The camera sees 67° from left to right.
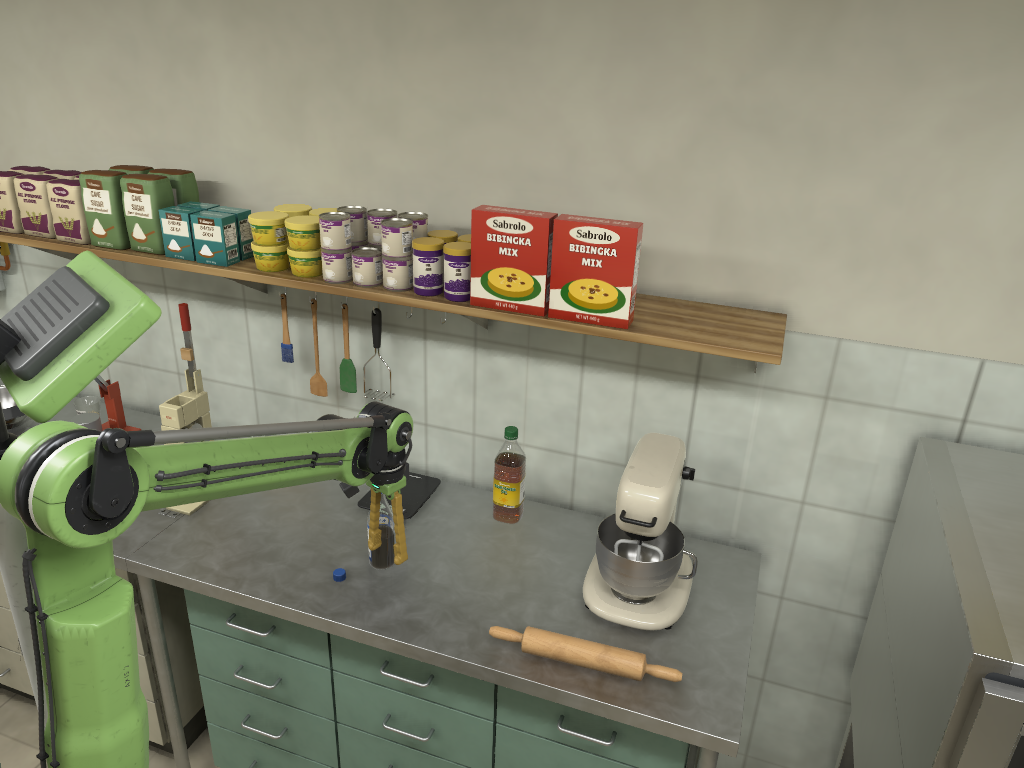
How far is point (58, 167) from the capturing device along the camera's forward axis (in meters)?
2.40

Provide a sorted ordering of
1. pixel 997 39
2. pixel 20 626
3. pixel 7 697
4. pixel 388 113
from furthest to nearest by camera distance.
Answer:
pixel 7 697 → pixel 388 113 → pixel 997 39 → pixel 20 626

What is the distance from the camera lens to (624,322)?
167.9cm

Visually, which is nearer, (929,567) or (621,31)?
(929,567)

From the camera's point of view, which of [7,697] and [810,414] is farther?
[7,697]

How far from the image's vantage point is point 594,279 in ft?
5.46

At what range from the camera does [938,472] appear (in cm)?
165.0

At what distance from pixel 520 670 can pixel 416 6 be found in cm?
153.0

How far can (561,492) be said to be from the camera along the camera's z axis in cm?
222.3

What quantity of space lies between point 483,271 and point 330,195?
619 millimetres

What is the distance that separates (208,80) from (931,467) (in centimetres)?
203.3

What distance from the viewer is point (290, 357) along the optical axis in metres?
2.29

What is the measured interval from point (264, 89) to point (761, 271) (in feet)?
4.46

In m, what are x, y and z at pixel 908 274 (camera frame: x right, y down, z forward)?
(0.862, -0.238, 1.696)

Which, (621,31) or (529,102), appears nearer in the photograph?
(621,31)

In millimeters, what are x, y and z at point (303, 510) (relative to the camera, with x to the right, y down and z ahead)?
(-581, 352, 2173)

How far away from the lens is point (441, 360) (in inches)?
86.28

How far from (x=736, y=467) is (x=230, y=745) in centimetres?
163.1

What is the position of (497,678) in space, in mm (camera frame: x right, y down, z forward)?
(-31, 629, 1666)

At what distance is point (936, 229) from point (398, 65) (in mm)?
1285

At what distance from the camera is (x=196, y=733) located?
2.51 meters

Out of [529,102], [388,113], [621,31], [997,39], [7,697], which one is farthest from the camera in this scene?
[7,697]

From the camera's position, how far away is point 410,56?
189.0 cm
